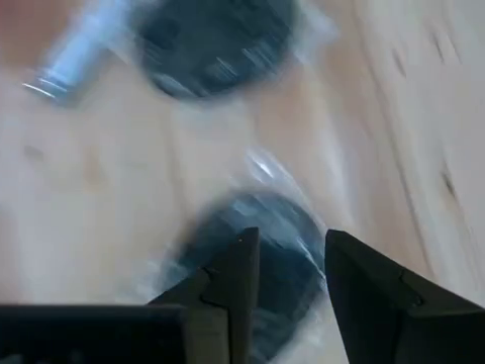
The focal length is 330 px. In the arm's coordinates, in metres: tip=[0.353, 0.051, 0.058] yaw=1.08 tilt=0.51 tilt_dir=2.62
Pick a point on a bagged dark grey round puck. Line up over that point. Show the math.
Bagged dark grey round puck: at (214, 41)
Spot straight below the gripper: (278, 236)
Gap right in the image ≈ -0.036 m
Gap up in the image ≈ 0.108 m
Image right, in the arm's axes = (cos(yaw), sin(yaw)) = (cos(1.08), sin(1.08)) = (0.471, 0.882)
Image up, in the arm's axes = (-sin(yaw), cos(yaw)) = (-0.882, 0.471)
Move = gap right × image right + gap up × image up = -0.036 × (0.471, 0.882) + 0.108 × (-0.882, 0.471) = (-0.112, 0.019) m
New position = tip + move = (0.353, 0.051) + (-0.112, 0.019) = (0.241, 0.070) m
Distance to move = √((-0.112)² + 0.019²) = 0.114 m
Lined up before moving (within 0.02 m)? 0.114 ≥ 0.02, so no
